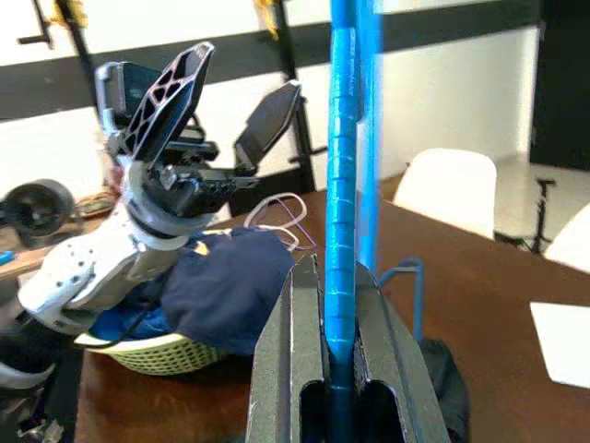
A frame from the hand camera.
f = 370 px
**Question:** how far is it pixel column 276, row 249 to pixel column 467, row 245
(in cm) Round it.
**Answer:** 43 cm

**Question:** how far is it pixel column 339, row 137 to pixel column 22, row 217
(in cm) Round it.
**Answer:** 108 cm

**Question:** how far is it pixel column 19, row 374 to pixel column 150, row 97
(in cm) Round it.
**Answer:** 26 cm

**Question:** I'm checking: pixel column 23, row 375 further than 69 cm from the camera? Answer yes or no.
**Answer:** no

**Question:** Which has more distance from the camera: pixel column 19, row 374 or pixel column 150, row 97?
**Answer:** pixel column 19, row 374

